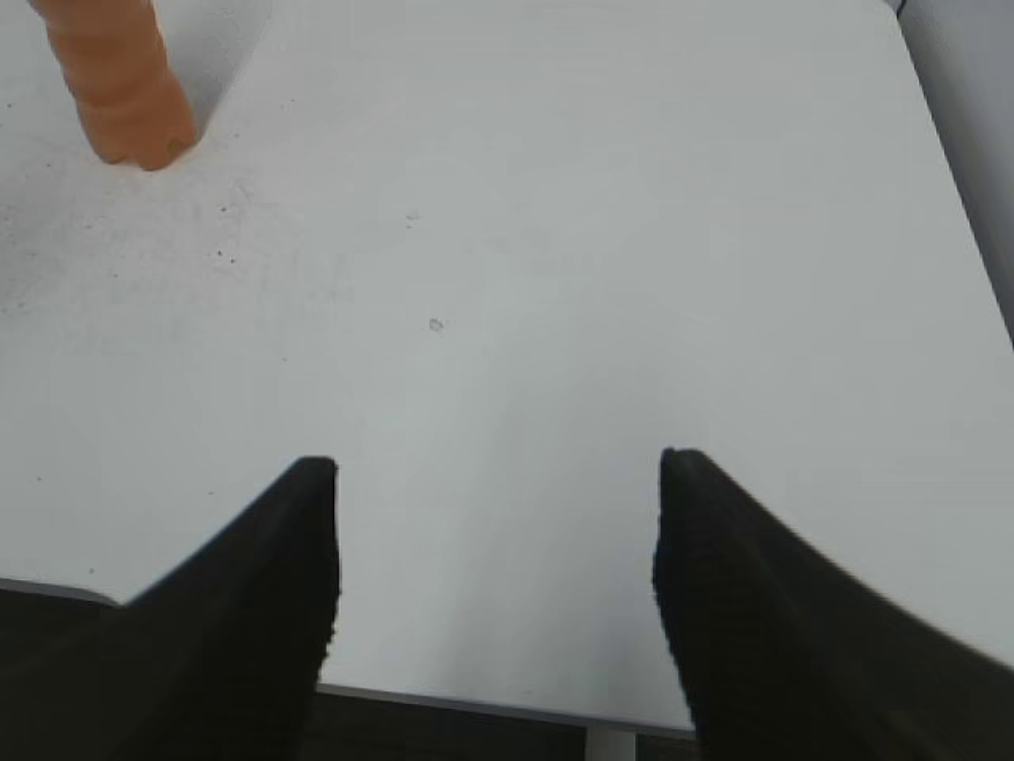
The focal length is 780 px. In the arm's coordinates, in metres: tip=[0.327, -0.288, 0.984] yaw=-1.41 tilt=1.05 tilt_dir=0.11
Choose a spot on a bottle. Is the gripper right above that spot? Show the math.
Bottle: at (106, 40)
Going straight down, the gripper lands at: (444, 755)
Offset right in the picture ~ -0.187 m
Offset up in the picture ~ 0.318 m
Picture right, in the arm's axes = (cos(yaw), sin(yaw)) = (cos(-1.41), sin(-1.41)) = (0.160, -0.987)
Picture up, in the arm's axes = (-sin(yaw), cos(yaw)) = (0.987, 0.160)
Move = offset right * picture right + offset up * picture up = -0.187 * (0.160, -0.987) + 0.318 * (0.987, 0.160) = (0.284, 0.235) m
Target = tip + move = (0.327, -0.288) + (0.284, 0.235) = (0.611, -0.053) m
Distance to move = sqrt(0.284**2 + 0.235**2) = 0.369 m
Lined up (within 0.02 m)? 0.369 >= 0.02, so no
